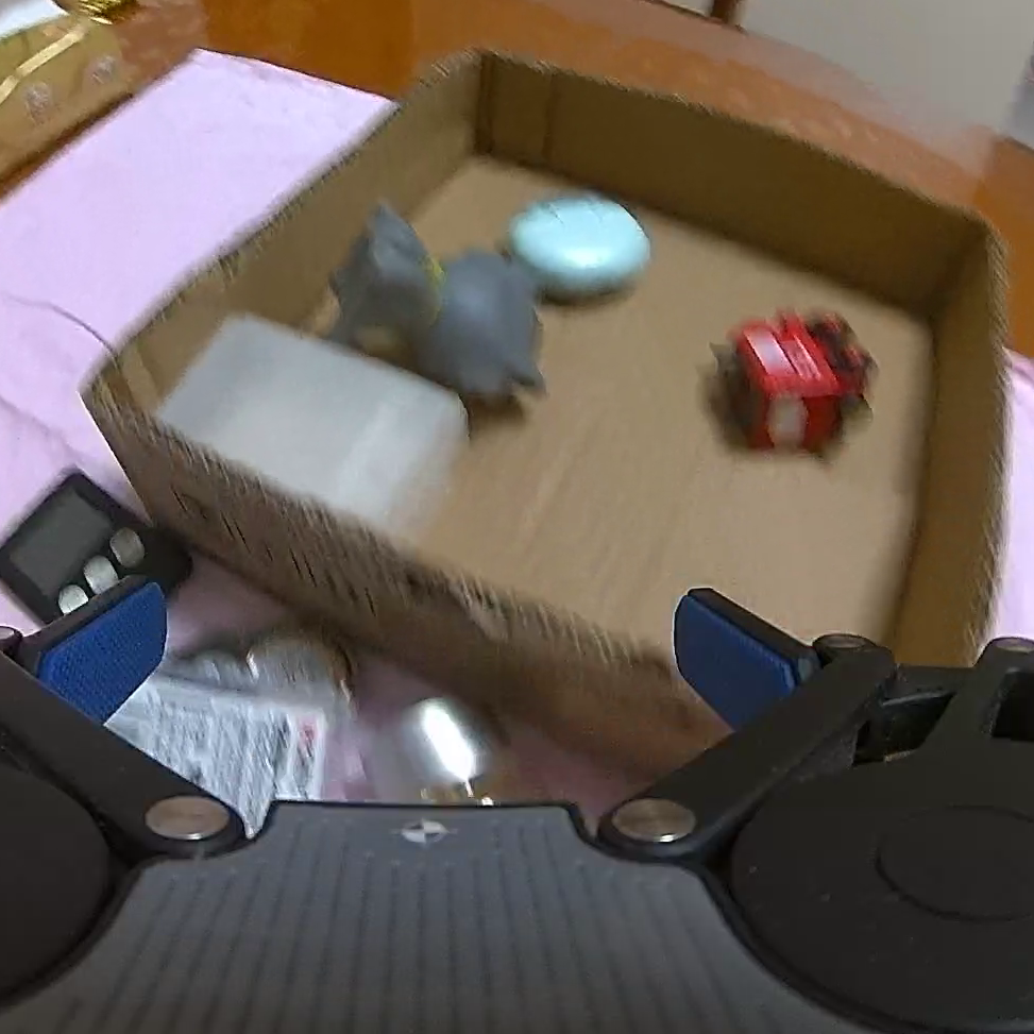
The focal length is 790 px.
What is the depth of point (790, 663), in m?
0.092
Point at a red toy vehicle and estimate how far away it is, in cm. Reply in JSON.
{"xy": [795, 374], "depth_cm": 24.7}
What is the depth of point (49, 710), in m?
0.070
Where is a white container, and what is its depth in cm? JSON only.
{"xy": [340, 427], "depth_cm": 22.8}
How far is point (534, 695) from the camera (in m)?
0.198
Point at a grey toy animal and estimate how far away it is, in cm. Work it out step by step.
Pixel: (463, 317)
Opposite edges: (342, 266), (536, 348)
Span in the image = √((536 − 342)² + (348 − 266)²) = 211 px
Physical span ≈ 7.0 cm
Depth = focal length × physical span / span in the image = 790 × 7.0 / 211 = 26.2 cm
